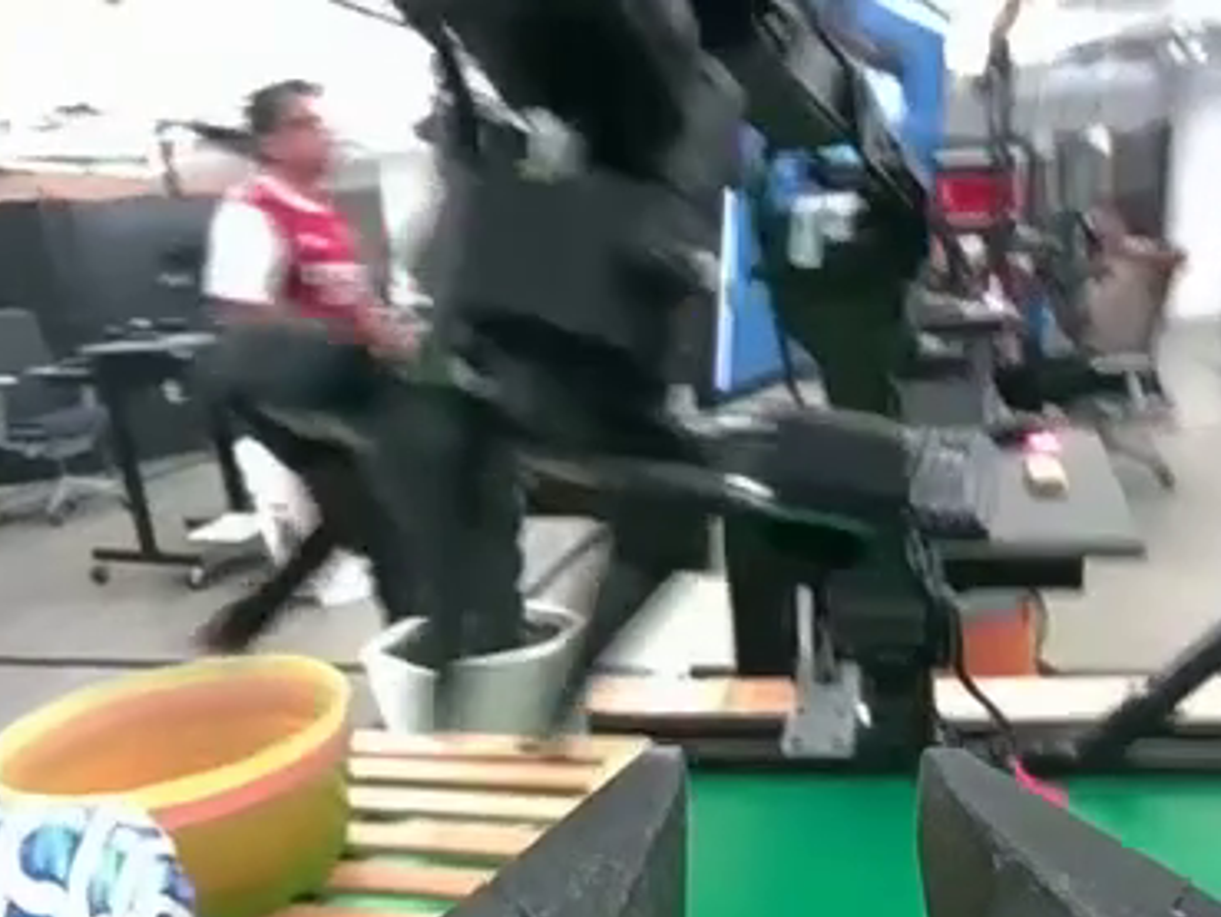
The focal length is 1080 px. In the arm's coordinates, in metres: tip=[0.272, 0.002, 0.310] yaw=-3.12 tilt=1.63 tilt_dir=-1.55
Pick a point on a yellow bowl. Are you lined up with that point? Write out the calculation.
Yellow bowl: at (203, 743)
Spot straight below the gripper: below the image
Error right in the image ≈ -0.211 m
Error up in the image ≈ 0.277 m
Image right, in the arm's axes = (cos(yaw), sin(yaw)) = (cos(-3.12), sin(-3.12)) = (-1.000, -0.022)
Image up, in the arm's axes = (-sin(yaw), cos(yaw)) = (0.022, -1.000)
Move = error right × image right + error up × image up = -0.211 × (-1.000, -0.022) + 0.277 × (0.022, -1.000) = (0.217, -0.272) m
Target = tip + move = (0.272, 0.002) + (0.217, -0.272) = (0.489, -0.270) m
Length of the move = √(0.217² + (-0.272)²) = 0.348 m
Lined up (within 0.02 m)? 0.348 ≥ 0.02, so no
